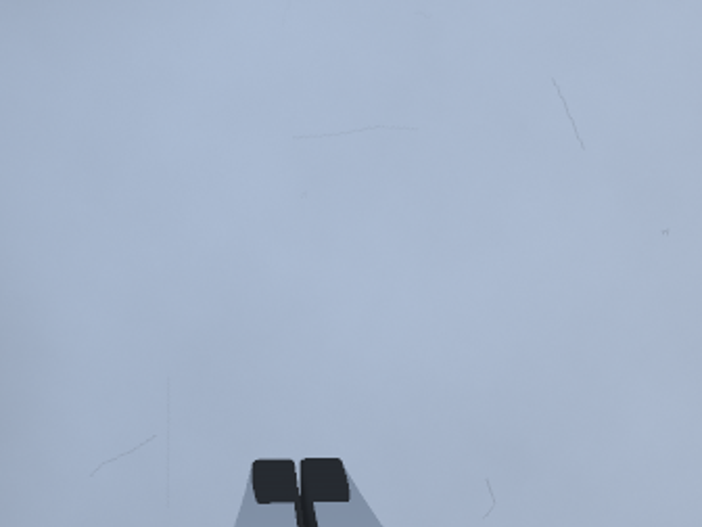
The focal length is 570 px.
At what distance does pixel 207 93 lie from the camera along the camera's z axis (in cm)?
15.1

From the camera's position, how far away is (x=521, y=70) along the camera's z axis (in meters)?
0.165

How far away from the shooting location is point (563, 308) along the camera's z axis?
18.0 cm

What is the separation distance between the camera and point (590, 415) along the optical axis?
0.617ft

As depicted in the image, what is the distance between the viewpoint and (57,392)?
0.528 ft

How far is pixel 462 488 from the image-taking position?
0.186 metres
